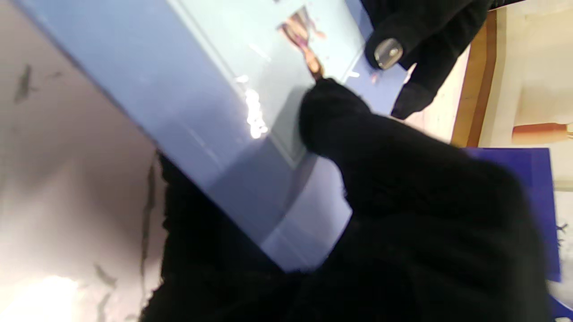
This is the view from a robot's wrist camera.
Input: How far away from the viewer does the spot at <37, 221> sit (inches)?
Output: It's about 2.9 in away.
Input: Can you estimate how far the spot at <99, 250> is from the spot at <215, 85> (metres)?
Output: They're about 0.072 m apart.
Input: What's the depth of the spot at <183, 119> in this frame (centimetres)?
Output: I'd say 7.3 cm.
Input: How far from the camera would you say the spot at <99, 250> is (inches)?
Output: Roughly 3.4 in.
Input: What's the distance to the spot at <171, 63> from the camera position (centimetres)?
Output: That's 7.1 cm.
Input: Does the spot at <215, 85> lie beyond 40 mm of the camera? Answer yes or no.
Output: yes
